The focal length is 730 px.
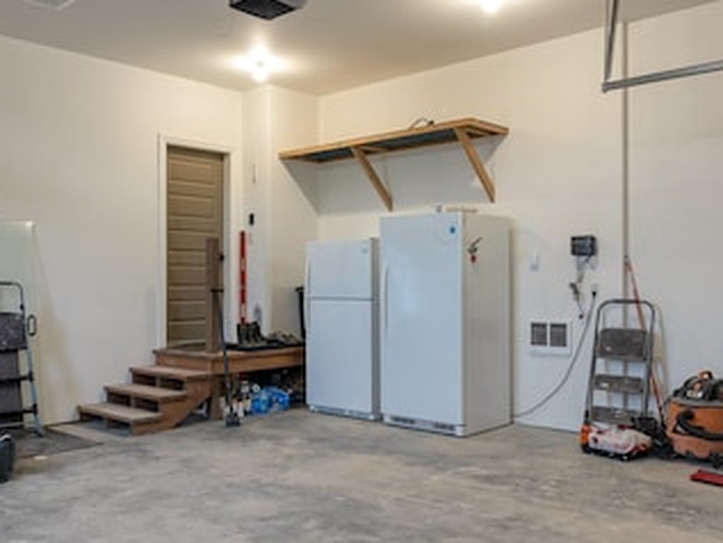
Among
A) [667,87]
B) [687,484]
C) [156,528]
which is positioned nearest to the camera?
[156,528]

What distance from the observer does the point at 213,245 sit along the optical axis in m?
6.49

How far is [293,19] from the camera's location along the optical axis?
18.5 feet

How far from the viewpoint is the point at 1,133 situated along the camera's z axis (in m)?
6.08

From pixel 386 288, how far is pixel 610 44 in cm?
258

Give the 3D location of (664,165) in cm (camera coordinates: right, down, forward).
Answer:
(229, -80, 553)

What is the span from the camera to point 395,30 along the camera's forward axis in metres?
5.89

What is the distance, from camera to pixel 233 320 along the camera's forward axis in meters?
7.58

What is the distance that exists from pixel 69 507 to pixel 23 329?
2337 millimetres

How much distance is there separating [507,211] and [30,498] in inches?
169

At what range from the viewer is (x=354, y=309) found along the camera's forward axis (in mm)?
6566

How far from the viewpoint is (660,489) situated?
4.30 metres

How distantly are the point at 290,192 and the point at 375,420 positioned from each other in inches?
103

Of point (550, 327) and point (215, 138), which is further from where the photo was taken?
point (215, 138)

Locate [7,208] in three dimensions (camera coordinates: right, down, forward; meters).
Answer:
(-2.93, -0.52, 6.14)

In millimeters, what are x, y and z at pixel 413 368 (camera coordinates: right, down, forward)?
(439, 810, 6078)

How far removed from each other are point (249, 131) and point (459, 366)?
11.5 feet

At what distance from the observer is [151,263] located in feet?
23.2

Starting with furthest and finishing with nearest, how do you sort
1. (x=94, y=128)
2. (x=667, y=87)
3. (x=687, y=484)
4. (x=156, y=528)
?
(x=94, y=128), (x=667, y=87), (x=687, y=484), (x=156, y=528)

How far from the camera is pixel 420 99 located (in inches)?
279

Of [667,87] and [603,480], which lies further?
[667,87]

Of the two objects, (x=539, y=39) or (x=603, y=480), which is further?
(x=539, y=39)

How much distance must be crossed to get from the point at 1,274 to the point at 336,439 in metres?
3.06
